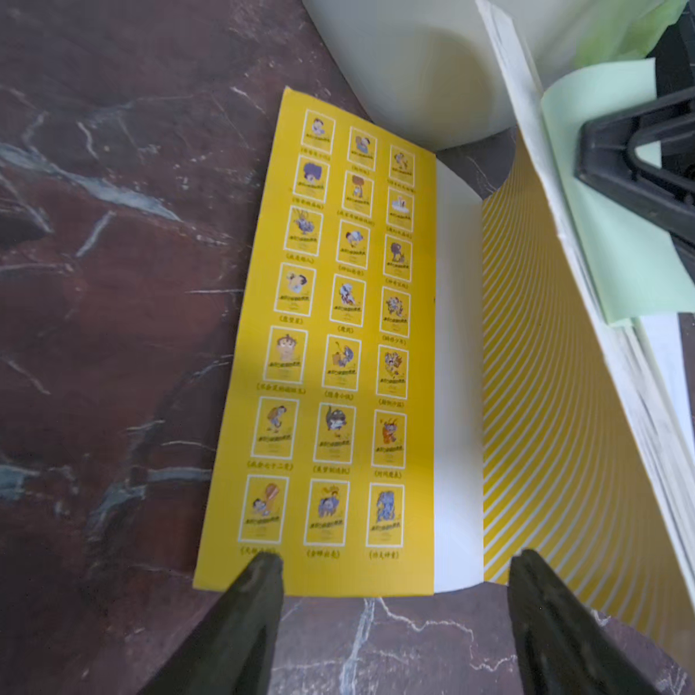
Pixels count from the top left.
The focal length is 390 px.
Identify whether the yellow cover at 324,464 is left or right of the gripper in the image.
Should be left.
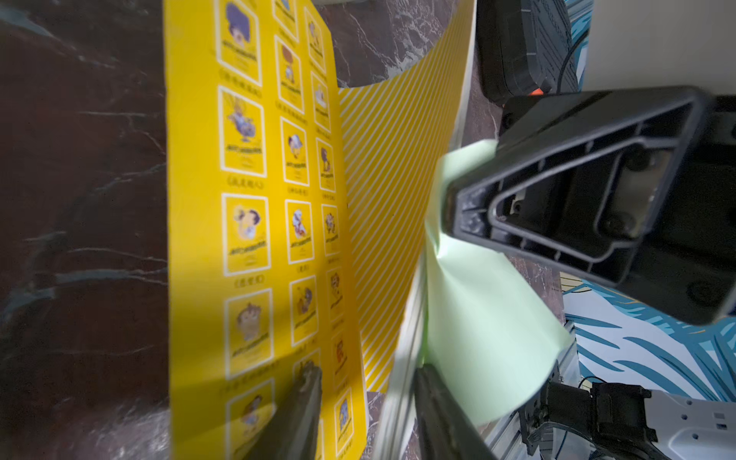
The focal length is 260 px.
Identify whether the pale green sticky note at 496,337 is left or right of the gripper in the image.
Should be right.
